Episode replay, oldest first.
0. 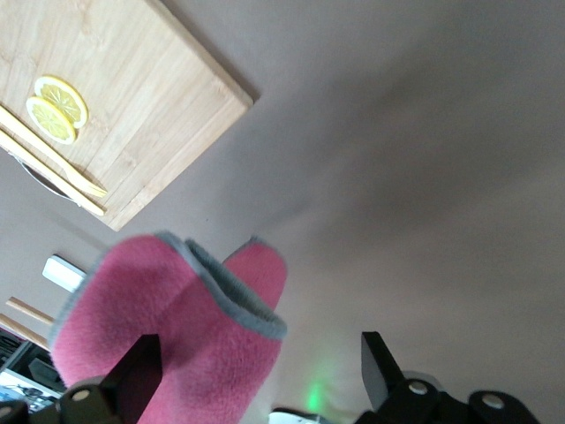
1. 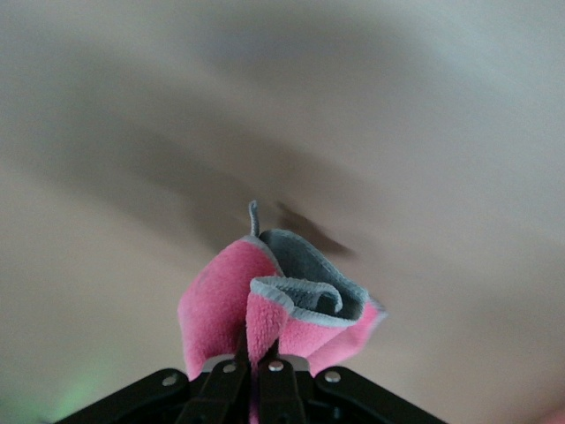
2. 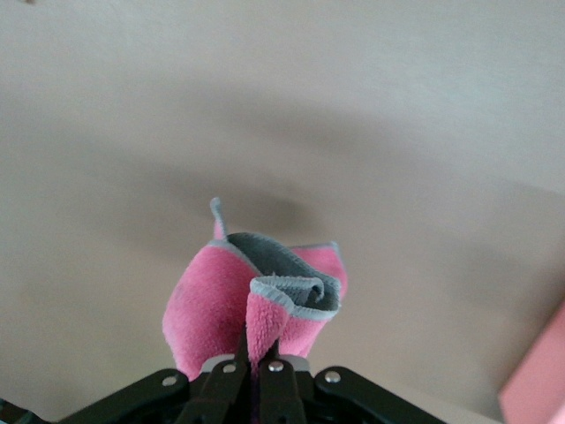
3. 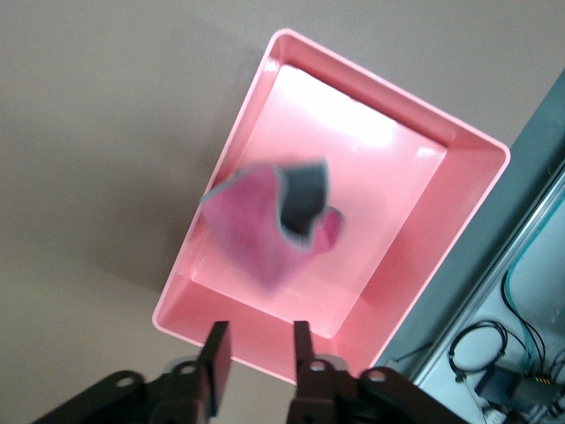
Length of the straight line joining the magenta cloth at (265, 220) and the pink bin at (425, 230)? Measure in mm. around 187 mm
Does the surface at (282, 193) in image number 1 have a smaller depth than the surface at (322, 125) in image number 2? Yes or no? yes
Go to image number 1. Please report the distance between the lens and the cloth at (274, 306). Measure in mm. around 138 mm
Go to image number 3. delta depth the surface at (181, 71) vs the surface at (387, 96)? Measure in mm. around 54 mm
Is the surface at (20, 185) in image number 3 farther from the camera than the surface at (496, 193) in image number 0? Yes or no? yes
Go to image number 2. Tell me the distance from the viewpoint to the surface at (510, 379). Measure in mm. around 454 mm
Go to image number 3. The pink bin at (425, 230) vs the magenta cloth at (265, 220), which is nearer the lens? the magenta cloth
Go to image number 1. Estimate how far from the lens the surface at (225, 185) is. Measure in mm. around 249 mm
